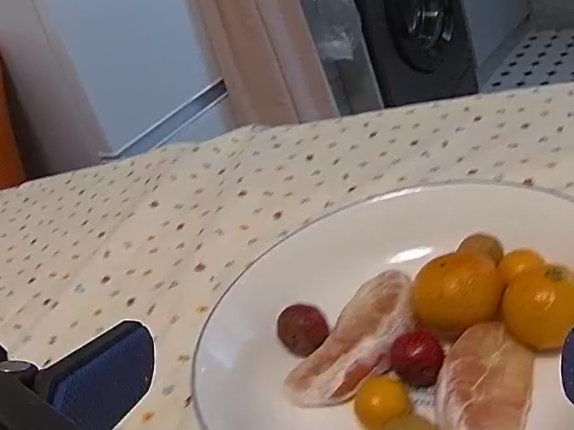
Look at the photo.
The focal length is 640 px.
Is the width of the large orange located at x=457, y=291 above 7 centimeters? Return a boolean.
False
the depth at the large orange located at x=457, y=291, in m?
0.280 meters.
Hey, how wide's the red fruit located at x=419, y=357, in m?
0.023 meters.
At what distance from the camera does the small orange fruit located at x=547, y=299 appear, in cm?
25.8 centimeters.
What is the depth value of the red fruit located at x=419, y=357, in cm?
26.7 centimeters.
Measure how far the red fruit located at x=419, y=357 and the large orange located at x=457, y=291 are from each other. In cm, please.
3.5 centimeters.
